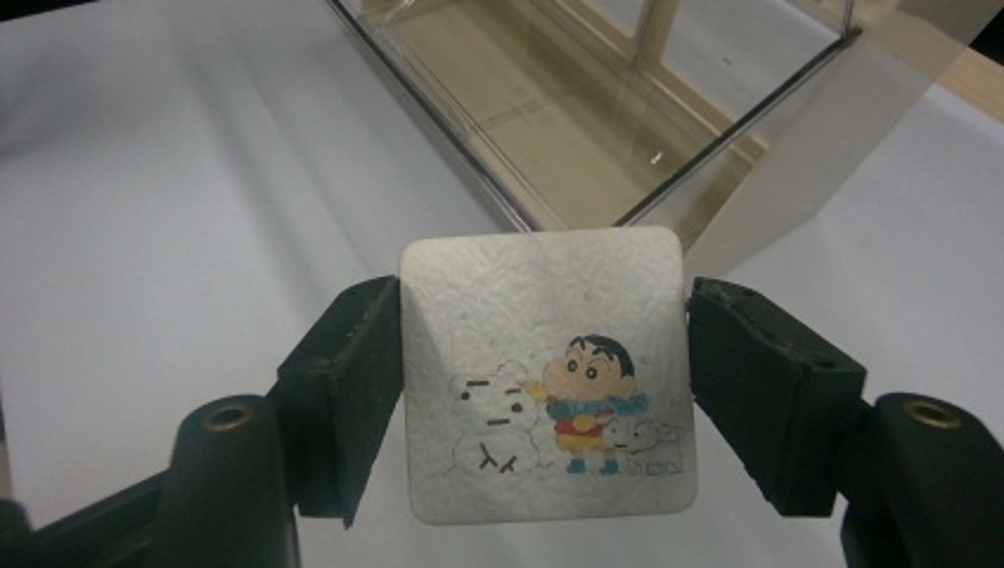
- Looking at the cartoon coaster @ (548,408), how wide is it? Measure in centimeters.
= 4.7
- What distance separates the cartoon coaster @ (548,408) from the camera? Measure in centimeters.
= 8.3
